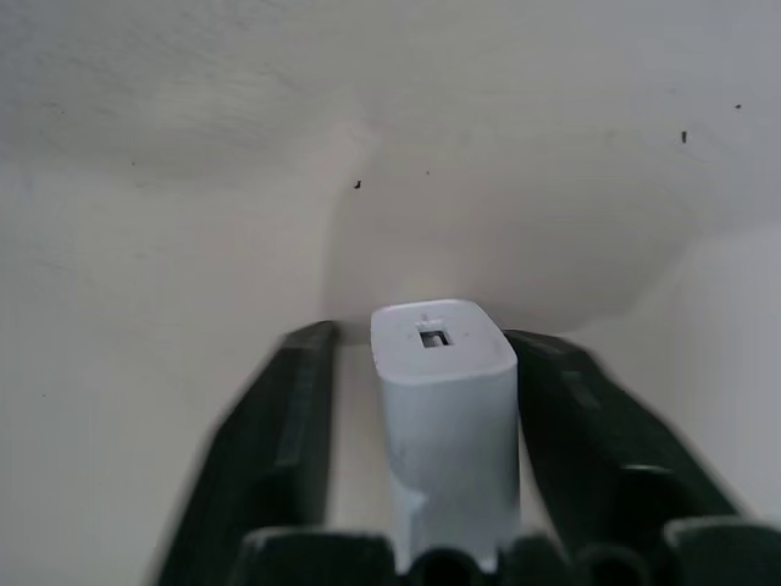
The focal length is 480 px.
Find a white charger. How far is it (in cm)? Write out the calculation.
Pixel: (446, 363)
Edge pixels: (387, 443), (516, 427)
Apparent size = √((516 − 387)² + (443 − 427)²) = 130 px
True size ≈ 2.2 cm
Depth = focal length × true size ÷ apparent size = 480 × 2.2 ÷ 130 = 8.1 cm
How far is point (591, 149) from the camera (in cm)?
9.6
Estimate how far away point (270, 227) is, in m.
0.098
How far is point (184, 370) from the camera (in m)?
0.108
